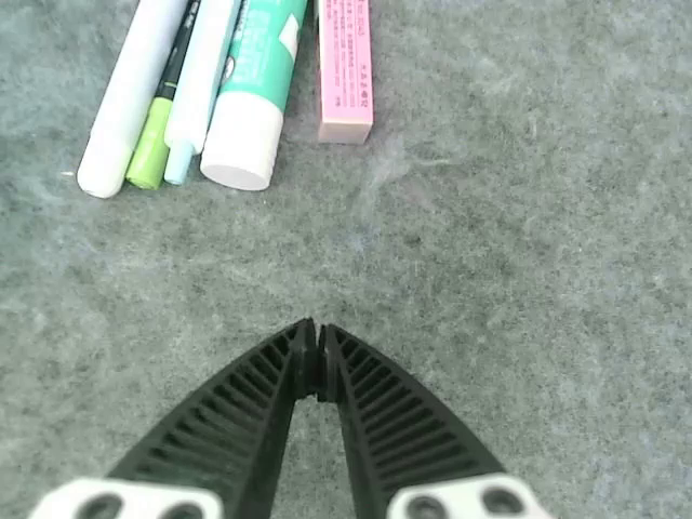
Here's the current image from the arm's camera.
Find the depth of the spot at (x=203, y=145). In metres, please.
0.138 metres
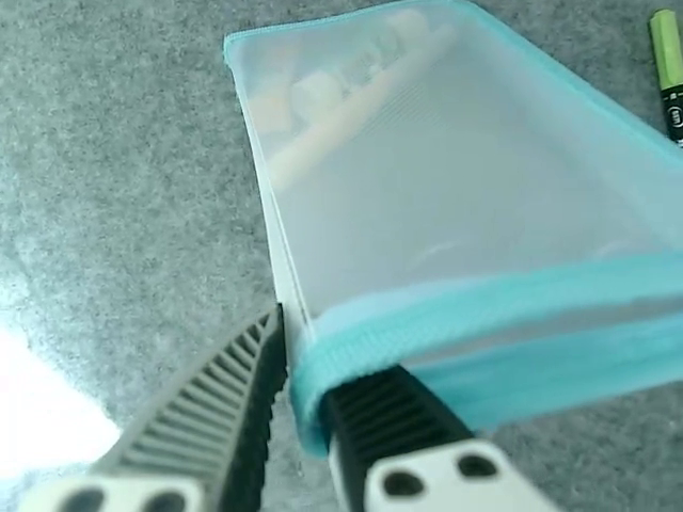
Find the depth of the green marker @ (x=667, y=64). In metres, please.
0.232 metres
